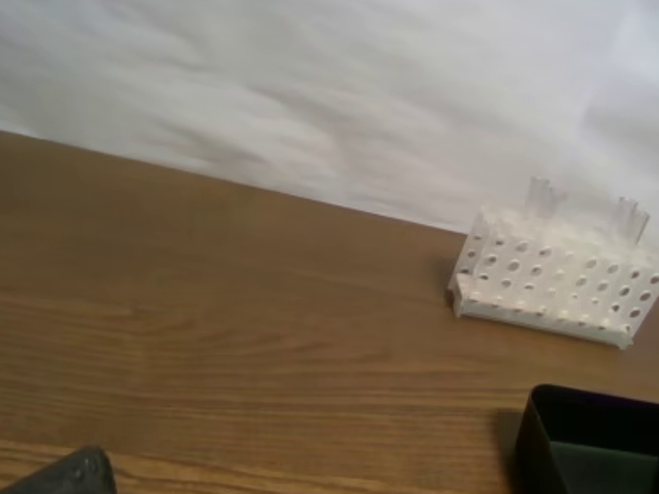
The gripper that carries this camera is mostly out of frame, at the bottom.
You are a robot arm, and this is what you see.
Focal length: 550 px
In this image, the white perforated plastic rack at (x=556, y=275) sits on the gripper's right.
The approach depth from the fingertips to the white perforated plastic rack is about 38.3 centimetres.
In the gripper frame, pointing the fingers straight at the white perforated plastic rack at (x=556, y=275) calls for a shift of 13.6 centimetres to the right and 14.4 centimetres down.
